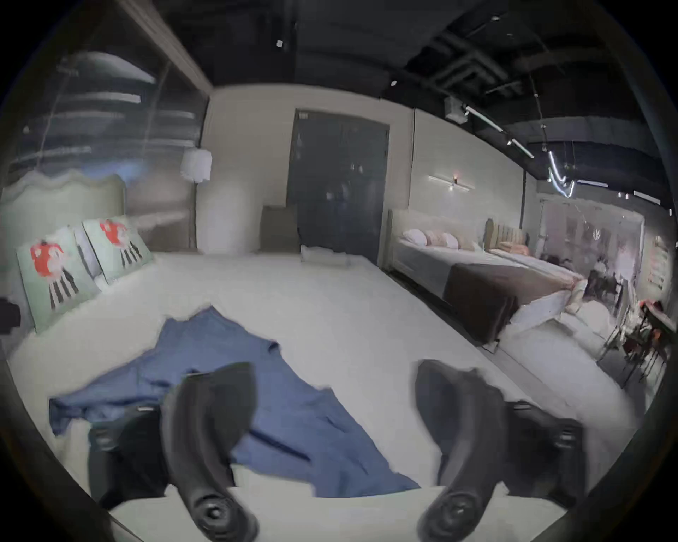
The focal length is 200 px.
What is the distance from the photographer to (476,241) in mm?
3322

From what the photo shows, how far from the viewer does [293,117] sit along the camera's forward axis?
7.379ft

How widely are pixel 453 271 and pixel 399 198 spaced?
5.727ft

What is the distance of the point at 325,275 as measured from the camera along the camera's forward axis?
0.959 m

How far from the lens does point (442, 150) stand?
2.762m

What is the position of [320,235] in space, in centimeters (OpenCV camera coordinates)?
(-27.6, -53.4, 288.6)

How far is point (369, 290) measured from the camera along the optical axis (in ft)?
2.739

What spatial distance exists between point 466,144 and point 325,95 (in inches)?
105.96

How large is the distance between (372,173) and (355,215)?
0.698 m

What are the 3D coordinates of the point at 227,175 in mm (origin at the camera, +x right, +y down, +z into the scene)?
(-1560, -1349, 2316)

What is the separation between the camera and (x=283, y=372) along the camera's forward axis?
1.165 feet

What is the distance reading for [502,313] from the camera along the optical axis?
3.520 feet

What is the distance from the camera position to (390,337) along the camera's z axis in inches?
20.22

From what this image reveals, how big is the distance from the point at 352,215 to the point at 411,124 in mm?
1874

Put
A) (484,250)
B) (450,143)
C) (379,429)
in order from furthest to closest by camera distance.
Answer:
(484,250) > (450,143) > (379,429)

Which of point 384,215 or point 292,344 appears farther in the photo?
point 384,215

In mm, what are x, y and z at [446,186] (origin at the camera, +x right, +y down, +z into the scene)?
(1881, -1496, 2979)

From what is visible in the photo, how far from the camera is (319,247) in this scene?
2882 millimetres

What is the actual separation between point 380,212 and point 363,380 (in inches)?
113.48

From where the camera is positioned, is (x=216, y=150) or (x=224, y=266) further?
(x=216, y=150)

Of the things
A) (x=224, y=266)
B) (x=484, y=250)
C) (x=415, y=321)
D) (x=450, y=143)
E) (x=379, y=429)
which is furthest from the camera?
(x=484, y=250)

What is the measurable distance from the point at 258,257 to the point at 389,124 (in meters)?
2.876

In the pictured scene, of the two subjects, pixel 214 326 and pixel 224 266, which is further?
pixel 224 266
